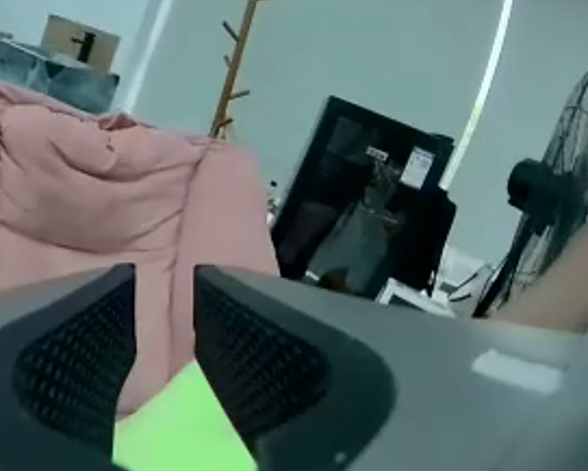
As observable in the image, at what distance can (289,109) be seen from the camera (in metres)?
1.594

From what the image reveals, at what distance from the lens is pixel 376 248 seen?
3.464 feet

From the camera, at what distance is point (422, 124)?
5.334 ft

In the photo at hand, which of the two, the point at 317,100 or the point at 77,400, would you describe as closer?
the point at 77,400

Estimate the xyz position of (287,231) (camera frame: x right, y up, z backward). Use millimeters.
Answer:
(-19, 12, -1040)

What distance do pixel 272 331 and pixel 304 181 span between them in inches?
35.76

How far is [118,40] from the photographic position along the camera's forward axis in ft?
4.226

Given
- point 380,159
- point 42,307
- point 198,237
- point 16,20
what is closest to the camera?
point 42,307

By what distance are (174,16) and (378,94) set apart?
3.802 feet

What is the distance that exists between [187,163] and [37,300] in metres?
0.551

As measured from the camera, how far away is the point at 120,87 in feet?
4.638

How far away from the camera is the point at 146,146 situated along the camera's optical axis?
19.94 inches

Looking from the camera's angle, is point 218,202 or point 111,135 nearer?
point 111,135

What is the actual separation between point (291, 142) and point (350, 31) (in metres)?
0.622

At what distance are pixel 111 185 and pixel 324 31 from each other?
1417mm

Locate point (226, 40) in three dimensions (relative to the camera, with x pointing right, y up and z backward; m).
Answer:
(-0.290, 0.983, -1.463)

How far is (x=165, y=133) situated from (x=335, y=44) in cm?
126.3

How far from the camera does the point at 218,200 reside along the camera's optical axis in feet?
2.015

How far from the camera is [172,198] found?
578 millimetres

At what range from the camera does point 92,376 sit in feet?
0.302

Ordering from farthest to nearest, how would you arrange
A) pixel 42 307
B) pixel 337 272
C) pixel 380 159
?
pixel 337 272 > pixel 380 159 > pixel 42 307

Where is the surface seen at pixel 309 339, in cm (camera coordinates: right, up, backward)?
(0.4, -2.5, -8.7)

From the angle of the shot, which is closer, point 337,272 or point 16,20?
point 337,272
